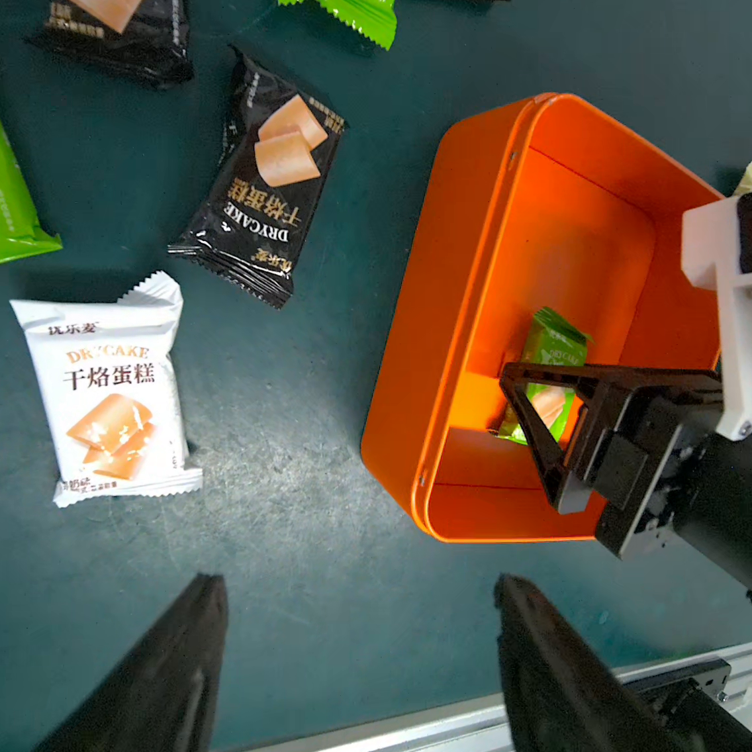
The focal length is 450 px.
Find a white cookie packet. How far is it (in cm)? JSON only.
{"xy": [97, 347], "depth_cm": 15.9}
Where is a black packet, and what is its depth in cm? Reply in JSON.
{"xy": [243, 237], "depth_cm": 17.1}
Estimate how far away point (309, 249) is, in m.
0.200
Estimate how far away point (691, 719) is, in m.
0.447
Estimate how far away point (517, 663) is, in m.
0.084
